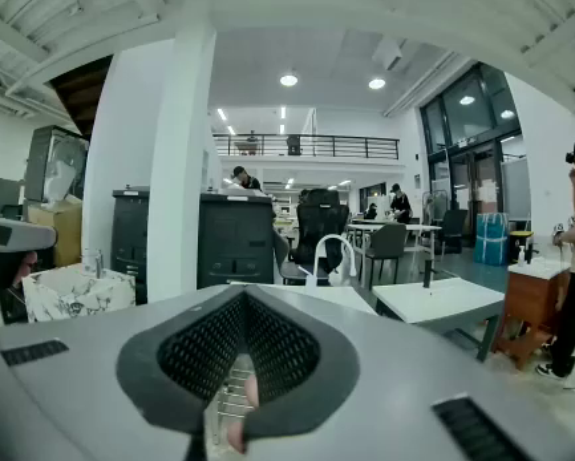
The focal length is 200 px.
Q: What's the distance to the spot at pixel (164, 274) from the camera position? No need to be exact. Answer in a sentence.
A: In this image, the depth of the spot at pixel (164, 274) is roughly 97 cm.
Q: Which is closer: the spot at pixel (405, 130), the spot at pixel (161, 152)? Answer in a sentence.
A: Checking the spot at pixel (405, 130) against the spot at pixel (161, 152), the one with less depth is the spot at pixel (161, 152).
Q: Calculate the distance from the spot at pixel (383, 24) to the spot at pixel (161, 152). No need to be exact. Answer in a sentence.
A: The spot at pixel (383, 24) and the spot at pixel (161, 152) sit about 185 cm from each other.
